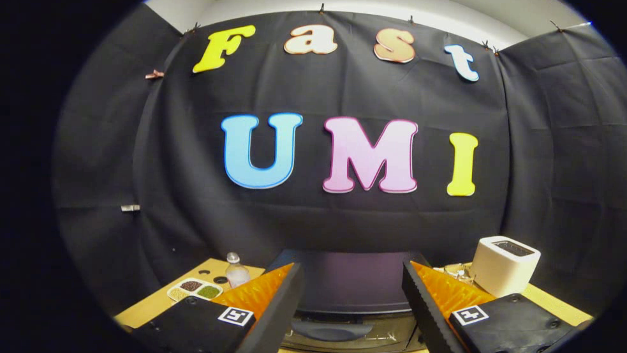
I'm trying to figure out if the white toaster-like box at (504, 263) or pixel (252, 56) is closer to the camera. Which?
The white toaster-like box at (504, 263) is nearer the lens.

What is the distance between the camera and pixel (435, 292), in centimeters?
Its depth is about 8 cm.

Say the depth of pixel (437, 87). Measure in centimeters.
Somewhere near 72 cm.

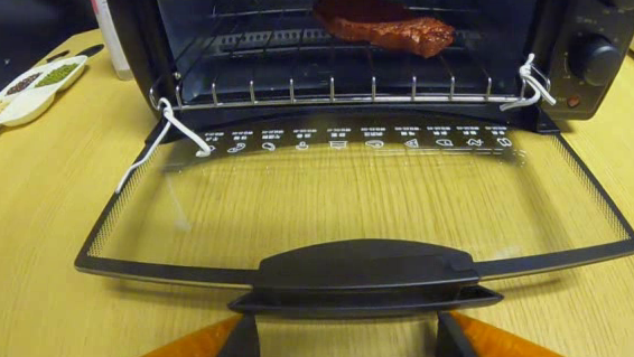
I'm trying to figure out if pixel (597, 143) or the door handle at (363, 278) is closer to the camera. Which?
The door handle at (363, 278) is nearer the lens.

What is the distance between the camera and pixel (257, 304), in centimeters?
Its depth is about 14 cm.

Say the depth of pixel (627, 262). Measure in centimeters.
Somewhere near 14 cm.

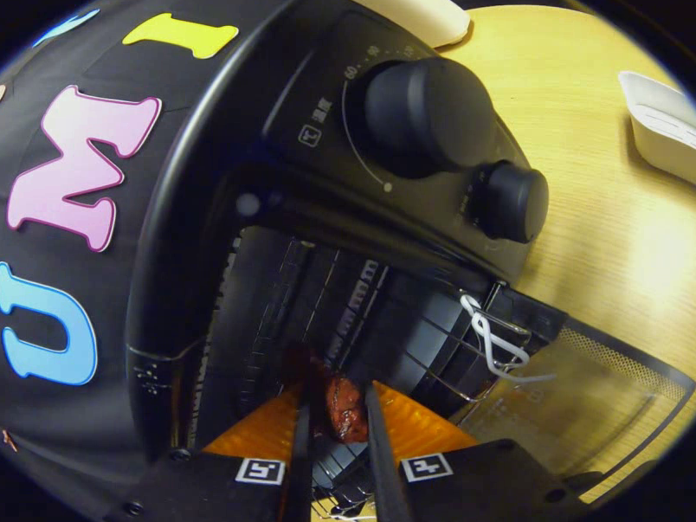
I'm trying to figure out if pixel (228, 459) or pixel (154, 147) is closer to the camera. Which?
Pixel (228, 459) is nearer the lens.

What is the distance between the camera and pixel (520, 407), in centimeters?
Its depth is about 15 cm.

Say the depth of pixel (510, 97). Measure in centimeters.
Somewhere near 19 cm.

